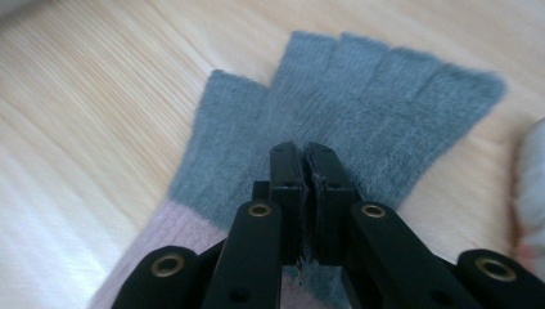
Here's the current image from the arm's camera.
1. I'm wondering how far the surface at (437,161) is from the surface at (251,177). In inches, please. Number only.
4.0
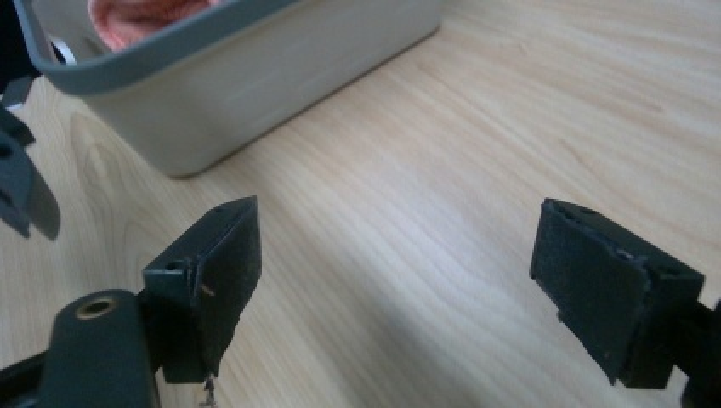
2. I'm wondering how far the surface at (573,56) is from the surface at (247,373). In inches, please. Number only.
11.0
